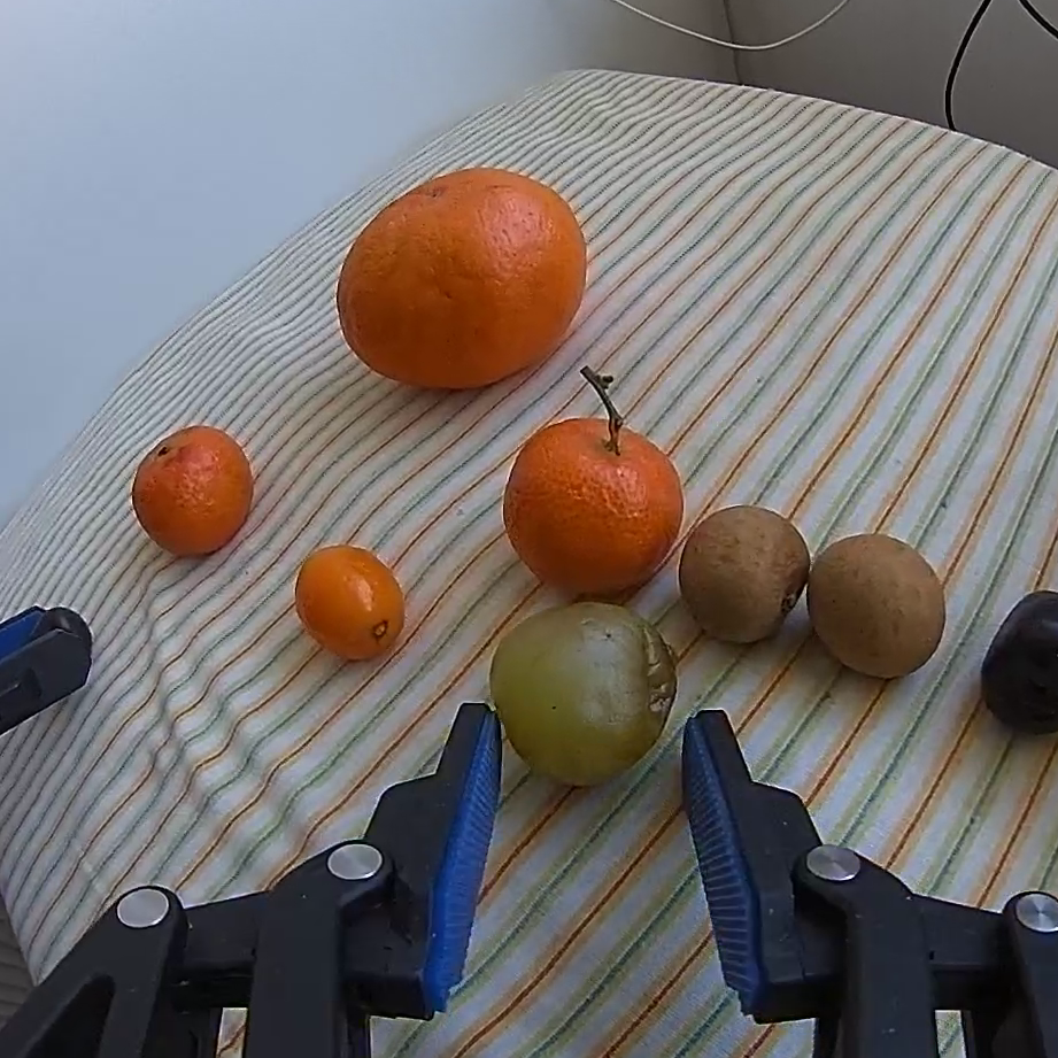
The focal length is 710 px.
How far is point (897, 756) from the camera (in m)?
0.12
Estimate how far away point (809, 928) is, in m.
0.07
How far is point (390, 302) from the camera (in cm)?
17.1
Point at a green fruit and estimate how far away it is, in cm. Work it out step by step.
Location: (581, 682)
Opposite edges: (553, 607), (620, 772)
Apparent span = √((620 − 553)² + (772 − 607)²) = 178 px
True span ≈ 3.0 cm
Distance from the camera = focal length × true span / apparent span = 710 × 3.0 / 178 = 12.0 cm
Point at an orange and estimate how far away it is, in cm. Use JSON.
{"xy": [461, 283], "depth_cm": 16.7}
